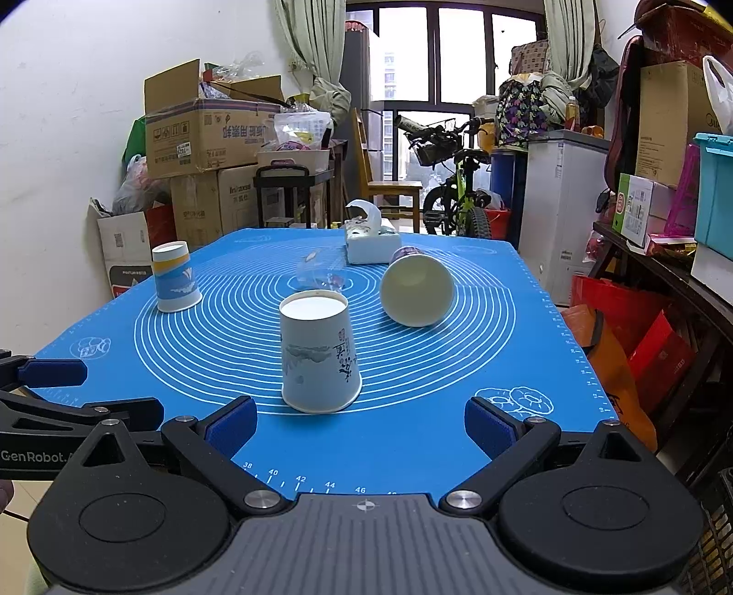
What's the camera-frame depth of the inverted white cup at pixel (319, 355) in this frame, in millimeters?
237 millimetres.
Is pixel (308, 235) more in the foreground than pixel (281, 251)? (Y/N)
N.
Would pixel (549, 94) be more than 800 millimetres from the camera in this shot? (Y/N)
Y.
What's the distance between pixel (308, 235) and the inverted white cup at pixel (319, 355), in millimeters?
572 millimetres.
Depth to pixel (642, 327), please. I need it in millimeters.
817 millimetres.
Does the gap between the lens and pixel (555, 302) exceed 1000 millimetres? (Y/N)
Y.
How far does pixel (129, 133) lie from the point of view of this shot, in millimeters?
1065 millimetres.
